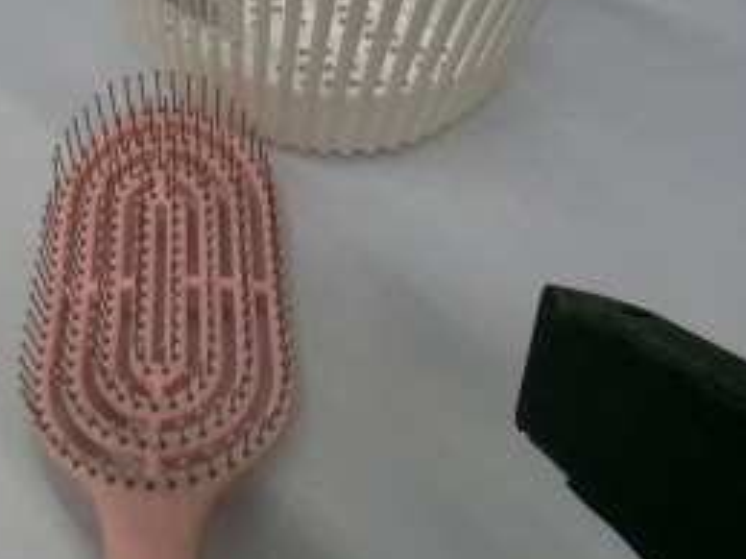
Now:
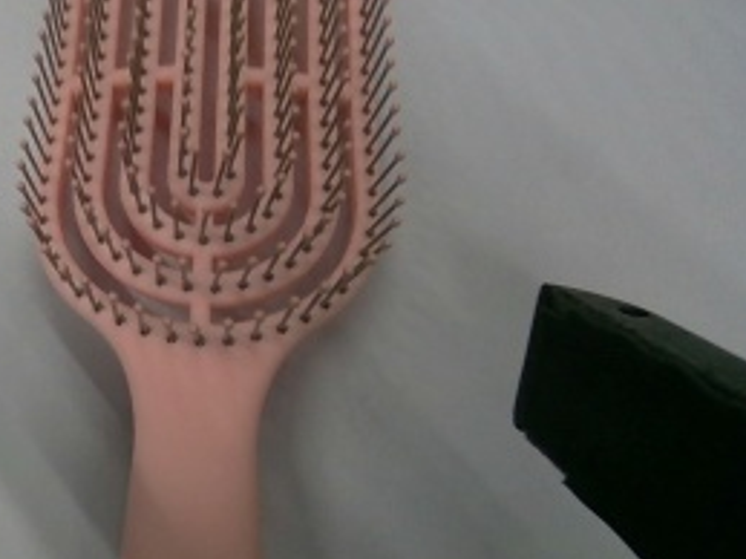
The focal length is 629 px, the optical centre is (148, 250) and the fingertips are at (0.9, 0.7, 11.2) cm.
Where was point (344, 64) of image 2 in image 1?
[259, 268]
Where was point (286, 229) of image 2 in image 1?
[217, 396]
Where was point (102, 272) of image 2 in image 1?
[80, 436]
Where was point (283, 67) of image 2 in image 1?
[212, 271]
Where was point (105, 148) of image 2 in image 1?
[83, 342]
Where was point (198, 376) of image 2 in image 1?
[150, 513]
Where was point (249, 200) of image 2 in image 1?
[188, 375]
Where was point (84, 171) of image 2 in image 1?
[68, 360]
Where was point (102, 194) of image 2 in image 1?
[81, 376]
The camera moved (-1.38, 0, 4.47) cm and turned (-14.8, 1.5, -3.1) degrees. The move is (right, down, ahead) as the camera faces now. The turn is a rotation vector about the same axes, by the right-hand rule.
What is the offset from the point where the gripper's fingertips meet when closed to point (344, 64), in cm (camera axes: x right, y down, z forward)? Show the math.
Same point in image 1: (259, 268)
Lens distortion: small
With the camera's turn undone = (259, 268) rotated by (14.8, -1.5, 3.1) degrees = (248, 109)
Disparity in x = 248 - 344 = -96 px
Pixels from centre = 248 - 148 = 100 px
Depth = (focal length · move right - pixels from centre · move ahead) / disparity = (629 · (-1.38) - 100 · 4.47) / (-96) = (-868.02 - 447) / (-96) = -1315.02 / (-96) = 13.7 cm
Right of the camera = (x - centre x) · depth / focal length = (344 - 148) · 13.7 / 629 = 4.3 cm
Down from the camera = (y - centre y) · depth / focal length = (64 - 250) · 13.7 / 629 = -4.1 cm
Offset = (right, down, depth) - fingertips = (4.3, -4.1, 13.7) - (0.9, 0.7, 11.2) = (3.4, -4.8, 2.5) cm
Between the fingers? no
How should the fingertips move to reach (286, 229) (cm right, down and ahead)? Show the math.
Same point in image 1: (217, 396)
Lens distortion: small
With the camera's turn undone = (217, 396) rotated by (14.8, -1.5, 3.1) degrees = (195, 234)
Disparity in x = 195 - 286 = -91 px
Pixels from centre = 195 - 148 = 47 px
Depth = (focal length · move right - pixels from centre · move ahead) / disparity = (629 · (-1.38) - 47 · 4.47) / (-91) = (-868.02 - 210.09) / (-91) = -1078.11 / (-91) = 11.8 cm
Right of the camera = (x - centre x) · depth / focal length = (286 - 148) · 11.8 / 629 = 2.6 cm
Down from the camera = (y - centre y) · depth / focal length = (229 - 250) · 11.8 / 629 = -0.4 cm
Offset = (right, down, depth) - fingertips = (2.6, -0.4, 11.8) - (0.9, 0.7, 11.2) = (1.7, -1.1, 0.6) cm
Between the fingers? maybe
